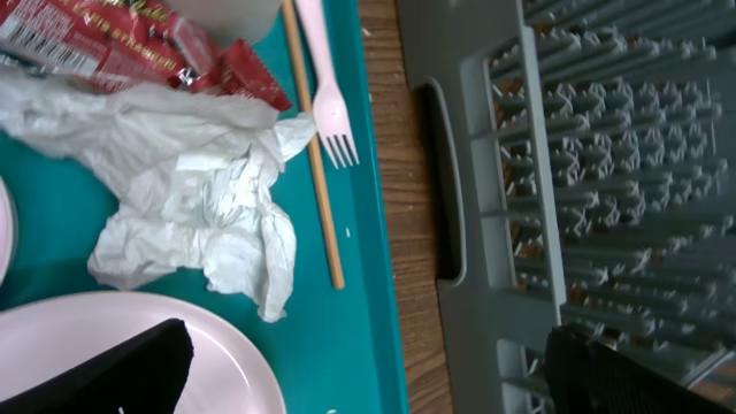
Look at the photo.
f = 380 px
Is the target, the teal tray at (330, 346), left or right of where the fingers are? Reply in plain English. Measured against the claw, the teal tray lies left.
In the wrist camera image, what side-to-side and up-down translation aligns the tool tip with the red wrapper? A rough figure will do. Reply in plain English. In its own frame, the gripper should go toward the red wrapper by 126 millimeters to the left and 64 millimeters up.
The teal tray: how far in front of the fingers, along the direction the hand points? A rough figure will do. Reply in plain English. The remaining forward travel before the fingers are even with the teal tray is 115 millimeters.
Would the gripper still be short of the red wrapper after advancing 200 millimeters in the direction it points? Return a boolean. false
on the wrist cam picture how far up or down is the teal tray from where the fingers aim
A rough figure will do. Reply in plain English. The up/down move of the end effector in its own frame that lines it up with the teal tray is 123 millimeters down.
